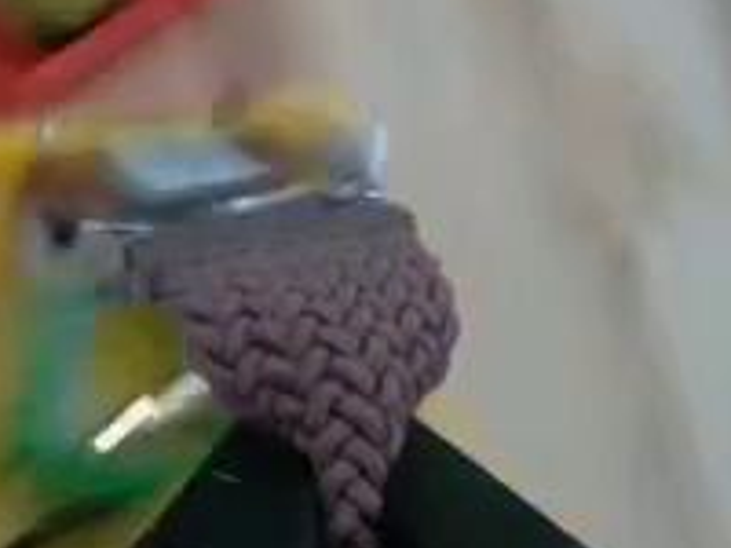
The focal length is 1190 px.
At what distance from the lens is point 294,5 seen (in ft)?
1.147

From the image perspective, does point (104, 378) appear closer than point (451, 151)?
Yes

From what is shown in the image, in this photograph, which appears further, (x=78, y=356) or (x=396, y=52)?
(x=396, y=52)

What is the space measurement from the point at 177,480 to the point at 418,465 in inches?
6.69

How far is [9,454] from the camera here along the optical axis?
0.845ft

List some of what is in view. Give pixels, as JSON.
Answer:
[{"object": "brownish braided band", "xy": [301, 323]}]

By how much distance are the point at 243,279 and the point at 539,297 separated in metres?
0.254

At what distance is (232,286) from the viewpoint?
0.099 meters

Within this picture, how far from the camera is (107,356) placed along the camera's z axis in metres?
0.245

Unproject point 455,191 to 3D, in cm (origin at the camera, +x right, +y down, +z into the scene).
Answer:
(2.5, -2.4, 34.9)

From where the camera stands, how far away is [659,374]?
356 millimetres

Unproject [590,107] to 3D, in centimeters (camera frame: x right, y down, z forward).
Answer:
(7.0, -5.3, 38.7)

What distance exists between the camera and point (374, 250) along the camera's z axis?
10.7 centimetres

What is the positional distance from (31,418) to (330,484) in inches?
7.04

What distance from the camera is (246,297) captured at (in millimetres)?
99

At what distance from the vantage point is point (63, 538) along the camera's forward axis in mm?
250

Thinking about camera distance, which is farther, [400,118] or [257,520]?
[400,118]

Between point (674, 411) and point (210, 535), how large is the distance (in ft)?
0.965
